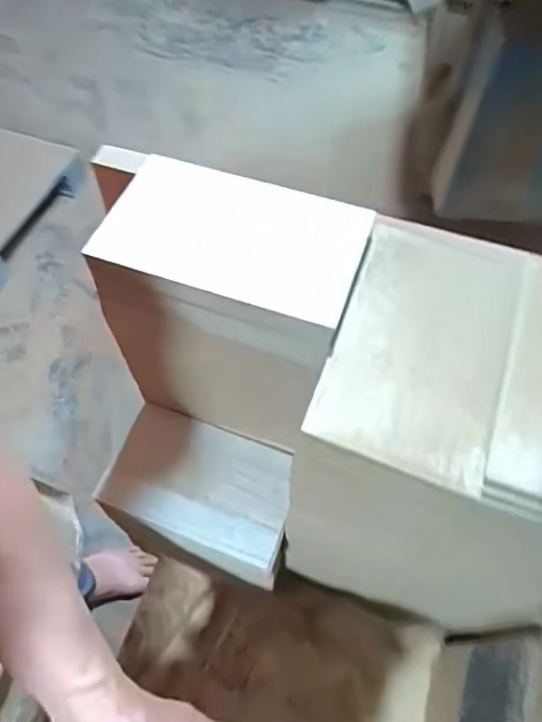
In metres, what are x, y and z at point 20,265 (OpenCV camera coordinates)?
(-0.806, -0.308, 1.692)

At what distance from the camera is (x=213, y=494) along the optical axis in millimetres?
457

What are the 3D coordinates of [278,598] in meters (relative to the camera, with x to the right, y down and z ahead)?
(0.009, 0.280, 0.619)

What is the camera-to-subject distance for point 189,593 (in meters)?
0.613

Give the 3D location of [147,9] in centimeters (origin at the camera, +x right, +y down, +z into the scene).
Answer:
(-52.4, -149.3, 222.9)

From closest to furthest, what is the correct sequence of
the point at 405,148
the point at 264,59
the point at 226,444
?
the point at 226,444
the point at 405,148
the point at 264,59

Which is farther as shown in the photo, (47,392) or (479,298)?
(47,392)

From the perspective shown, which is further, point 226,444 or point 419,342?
point 226,444

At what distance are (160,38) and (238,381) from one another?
2.503 meters

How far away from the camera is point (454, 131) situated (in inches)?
60.16

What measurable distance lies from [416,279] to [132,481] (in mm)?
284

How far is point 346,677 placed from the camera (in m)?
0.571

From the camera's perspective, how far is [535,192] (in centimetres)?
117.6

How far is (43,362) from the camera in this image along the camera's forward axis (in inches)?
59.41

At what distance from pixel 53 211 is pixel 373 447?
1.798 meters

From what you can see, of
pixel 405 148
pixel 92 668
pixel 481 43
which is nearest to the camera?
pixel 92 668

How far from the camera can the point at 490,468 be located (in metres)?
0.272

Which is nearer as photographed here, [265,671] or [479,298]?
[479,298]

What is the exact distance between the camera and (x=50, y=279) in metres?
1.676

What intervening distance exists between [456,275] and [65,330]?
1.399 metres

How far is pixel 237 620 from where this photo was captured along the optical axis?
605mm

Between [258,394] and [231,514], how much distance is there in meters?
0.110

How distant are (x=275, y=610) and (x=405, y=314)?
17.37 inches
